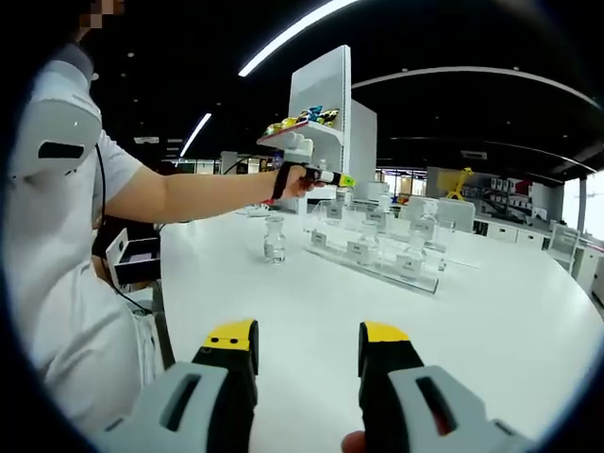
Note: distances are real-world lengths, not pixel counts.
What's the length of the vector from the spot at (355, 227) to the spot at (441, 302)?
250 millimeters.
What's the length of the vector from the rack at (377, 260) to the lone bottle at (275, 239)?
210 millimeters.
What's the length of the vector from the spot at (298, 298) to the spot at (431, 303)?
210 millimeters.
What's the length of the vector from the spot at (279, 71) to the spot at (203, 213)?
3241 millimeters.
